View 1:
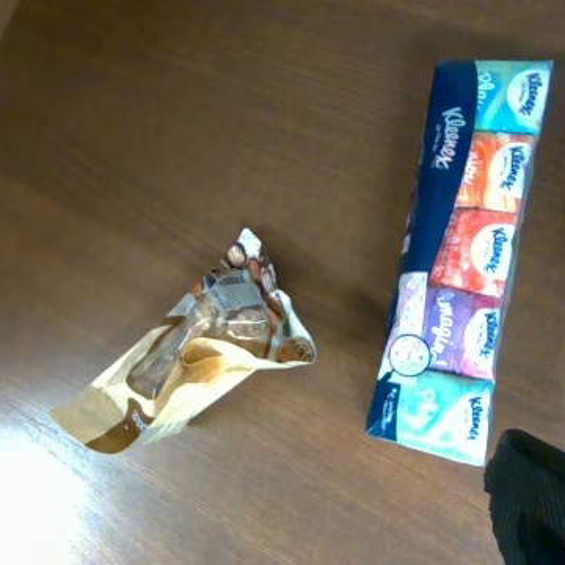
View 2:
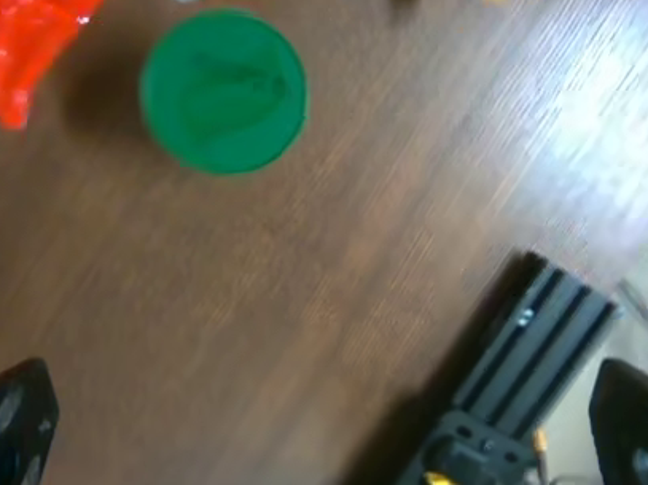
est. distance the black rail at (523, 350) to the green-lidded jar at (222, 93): 228 mm
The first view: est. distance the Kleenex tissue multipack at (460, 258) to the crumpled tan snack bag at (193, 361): 205 mm
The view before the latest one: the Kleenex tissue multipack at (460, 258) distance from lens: 330 mm
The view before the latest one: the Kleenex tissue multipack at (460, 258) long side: 264 mm
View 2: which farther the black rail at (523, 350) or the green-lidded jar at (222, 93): The black rail
